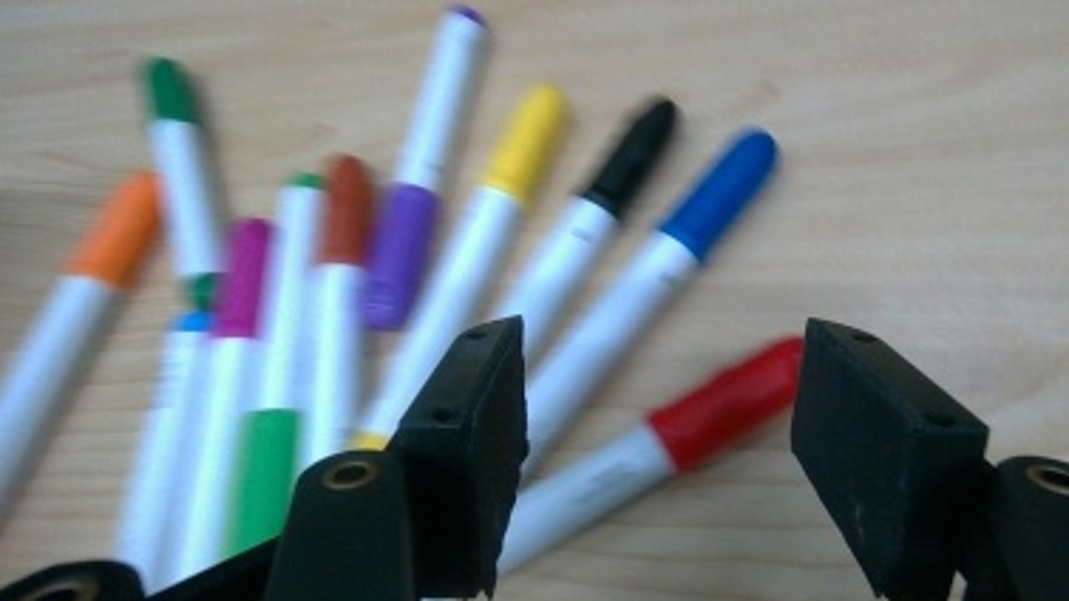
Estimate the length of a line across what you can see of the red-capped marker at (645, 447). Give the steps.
Real size ≈ 1.4 cm
Endpoints: (634, 428), (664, 479)
Size in pixels = √((664 - 634)² + (479 - 428)²) = 59 px
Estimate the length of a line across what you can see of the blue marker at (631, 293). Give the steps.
Real size ≈ 1.4 cm
Endpoints: (615, 280), (655, 313)
Size in pixels = √((655 - 615)² + (313 - 280)²) = 52 px
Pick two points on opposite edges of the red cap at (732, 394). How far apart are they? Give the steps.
Real size ≈ 1.4 cm
Endpoints: (721, 374), (751, 426)
Size in pixels = √((751 - 721)² + (426 - 374)²) = 60 px
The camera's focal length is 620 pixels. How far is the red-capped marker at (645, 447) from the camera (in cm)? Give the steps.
Distance = focal length × real size / size in pixels = 620 × 1.4 / 59 = 14.7 cm
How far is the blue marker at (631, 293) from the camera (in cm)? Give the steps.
Distance = focal length × real size / size in pixels = 620 × 1.4 / 52 = 16.7 cm
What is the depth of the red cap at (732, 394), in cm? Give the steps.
Distance = focal length × real size / size in pixels = 620 × 1.4 / 60 = 14.5 cm
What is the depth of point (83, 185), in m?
0.250
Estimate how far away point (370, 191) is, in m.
0.209
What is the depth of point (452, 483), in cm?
7.5
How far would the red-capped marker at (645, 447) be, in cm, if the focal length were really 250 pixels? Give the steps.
Distance = focal length × real size / size in pixels = 250 × 1.4 / 59 = 5.9 cm
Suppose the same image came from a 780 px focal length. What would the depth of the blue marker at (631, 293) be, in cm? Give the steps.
Distance = focal length × real size / size in pixels = 780 × 1.4 / 52 = 21.0 cm
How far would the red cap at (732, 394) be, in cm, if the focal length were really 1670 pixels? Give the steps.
Distance = focal length × real size / size in pixels = 1670 × 1.4 / 60 = 39.0 cm
